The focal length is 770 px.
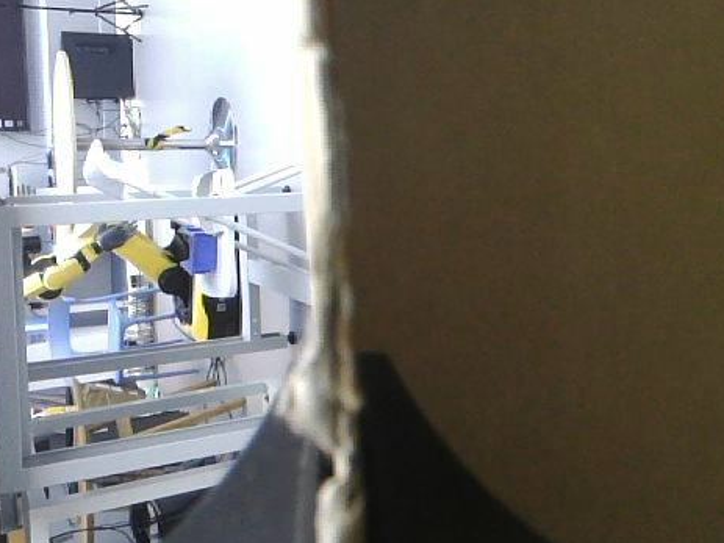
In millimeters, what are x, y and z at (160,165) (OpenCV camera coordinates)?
(-1043, -550, 3938)

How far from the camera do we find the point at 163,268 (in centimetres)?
396.1

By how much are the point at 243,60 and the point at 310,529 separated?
3.56 m

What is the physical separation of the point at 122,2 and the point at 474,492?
5.35 metres

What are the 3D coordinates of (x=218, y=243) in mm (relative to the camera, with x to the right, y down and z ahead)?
(-556, -109, 2969)

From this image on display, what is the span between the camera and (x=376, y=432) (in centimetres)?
9.4

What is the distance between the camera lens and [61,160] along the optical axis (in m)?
3.35

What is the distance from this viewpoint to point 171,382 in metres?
4.77

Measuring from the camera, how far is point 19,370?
5.278 ft

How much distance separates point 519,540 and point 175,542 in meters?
0.03

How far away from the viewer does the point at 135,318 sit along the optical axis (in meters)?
4.74

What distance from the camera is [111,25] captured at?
16.266 feet

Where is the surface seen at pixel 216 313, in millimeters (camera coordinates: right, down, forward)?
(-697, 202, 3707)

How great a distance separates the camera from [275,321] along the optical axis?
12.009 ft

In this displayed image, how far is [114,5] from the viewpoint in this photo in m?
4.92
